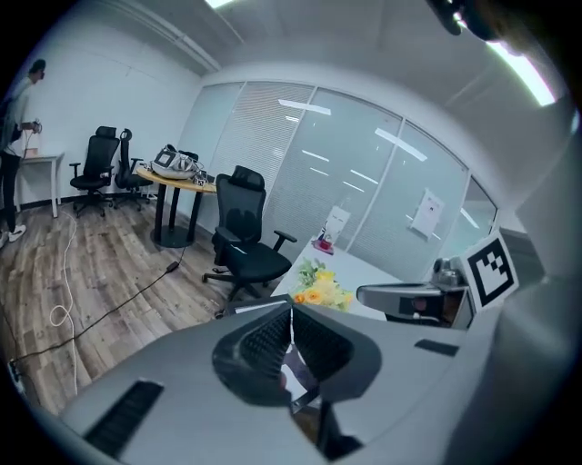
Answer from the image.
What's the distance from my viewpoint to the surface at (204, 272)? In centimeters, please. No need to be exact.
roughly 120 centimeters
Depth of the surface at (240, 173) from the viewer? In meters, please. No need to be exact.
roughly 1.06 meters
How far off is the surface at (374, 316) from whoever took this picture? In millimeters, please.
roughly 384 millimeters
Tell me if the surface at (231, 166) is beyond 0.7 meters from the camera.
yes
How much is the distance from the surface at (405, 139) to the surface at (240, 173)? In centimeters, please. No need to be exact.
roughly 174 centimeters
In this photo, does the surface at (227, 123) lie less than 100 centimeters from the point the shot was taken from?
no
